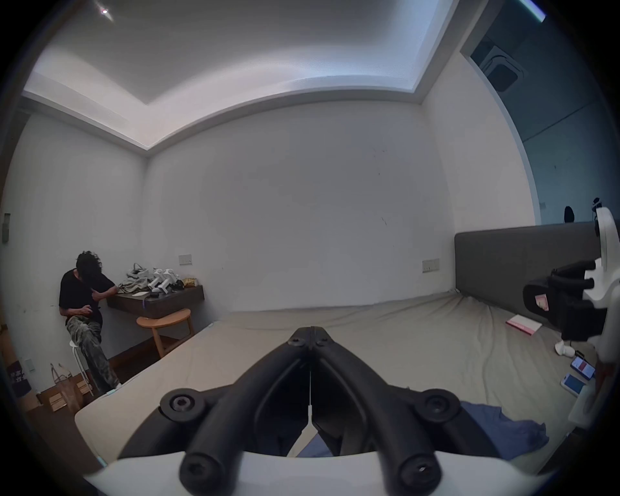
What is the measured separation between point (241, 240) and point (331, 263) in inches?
30.06

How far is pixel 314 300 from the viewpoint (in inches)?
55.76

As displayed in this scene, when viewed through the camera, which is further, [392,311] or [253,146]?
[253,146]

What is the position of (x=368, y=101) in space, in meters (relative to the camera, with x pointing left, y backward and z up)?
(-0.566, -1.353, 1.433)

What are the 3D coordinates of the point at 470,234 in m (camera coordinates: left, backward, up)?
(-1.219, -1.048, 0.108)

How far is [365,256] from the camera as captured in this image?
4.514 ft

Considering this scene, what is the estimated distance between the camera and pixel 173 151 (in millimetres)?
1548

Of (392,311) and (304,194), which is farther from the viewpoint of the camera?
(304,194)

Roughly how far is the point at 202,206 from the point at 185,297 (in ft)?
2.742

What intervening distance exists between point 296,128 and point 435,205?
1396mm

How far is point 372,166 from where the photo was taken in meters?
1.360

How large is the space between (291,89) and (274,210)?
1201mm

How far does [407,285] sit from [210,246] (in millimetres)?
1730

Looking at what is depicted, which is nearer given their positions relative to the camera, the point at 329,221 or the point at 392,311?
the point at 392,311

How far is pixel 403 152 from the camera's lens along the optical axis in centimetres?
133.0

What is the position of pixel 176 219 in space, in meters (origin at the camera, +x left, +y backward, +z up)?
(1.361, -1.533, 0.299)

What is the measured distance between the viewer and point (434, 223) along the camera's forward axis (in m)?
1.312

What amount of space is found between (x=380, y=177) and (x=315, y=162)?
540 millimetres

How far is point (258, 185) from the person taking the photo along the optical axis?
4.741 ft

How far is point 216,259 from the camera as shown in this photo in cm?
149.1

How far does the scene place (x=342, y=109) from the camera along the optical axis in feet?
4.516
